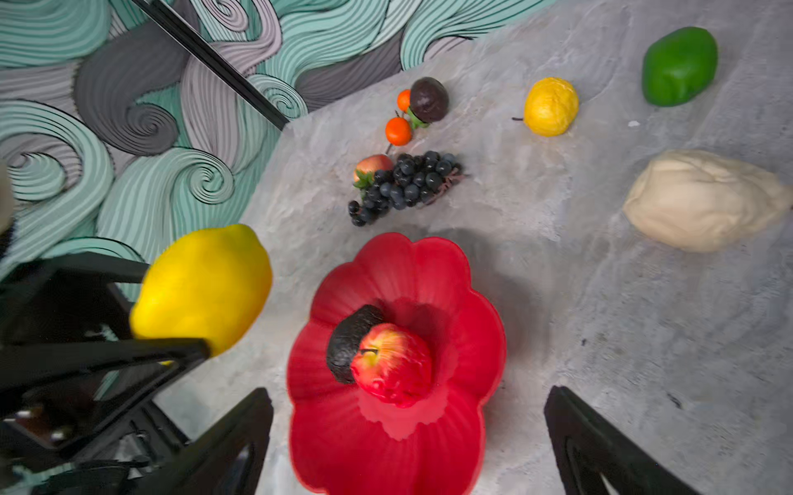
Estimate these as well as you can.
Q1. Determine which of the red apple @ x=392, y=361 and the dark avocado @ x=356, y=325 is closer to the gripper's fingertips and name it.
1. the dark avocado
2. the red apple
A1. 2

Q2. Based on the photo, which is farther from the gripper's fingertips: the red flower-shaped fruit bowl @ x=367, y=446 or the lemon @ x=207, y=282?
1. the lemon
2. the red flower-shaped fruit bowl
A2. 2

